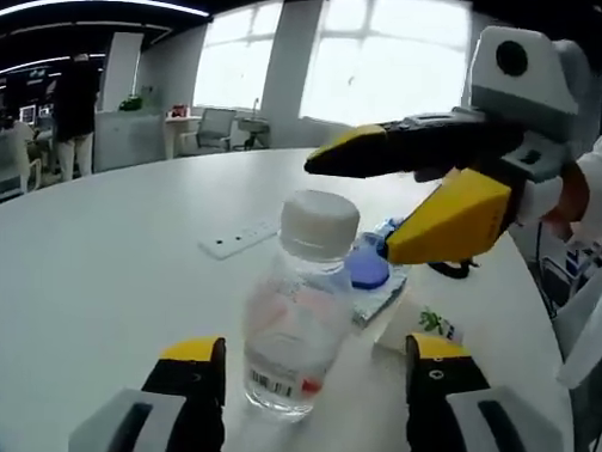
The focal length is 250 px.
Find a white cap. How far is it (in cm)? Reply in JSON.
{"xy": [320, 221], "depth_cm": 9.3}
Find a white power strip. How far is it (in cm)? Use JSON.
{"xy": [225, 243], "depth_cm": 38.1}
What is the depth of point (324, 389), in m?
0.19
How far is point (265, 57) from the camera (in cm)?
281.4
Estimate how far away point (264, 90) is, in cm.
291.6
